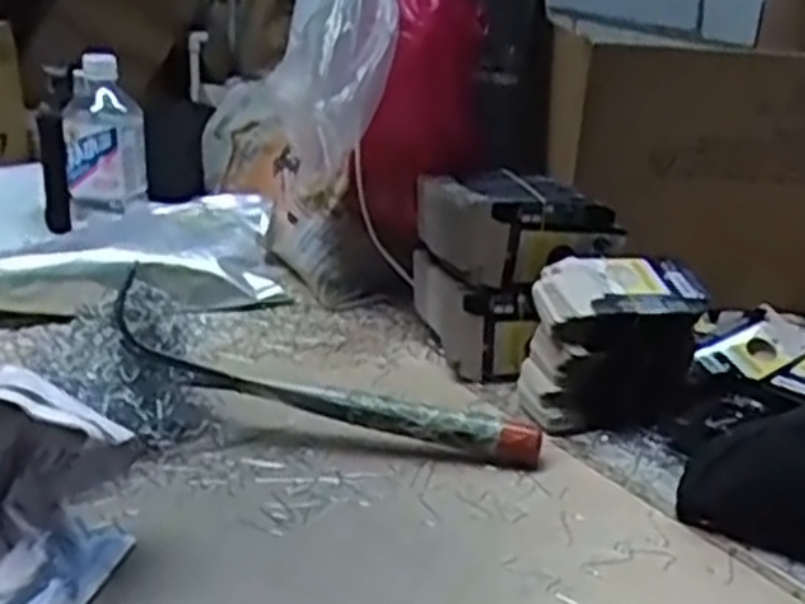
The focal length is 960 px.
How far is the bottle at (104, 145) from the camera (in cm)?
95.6
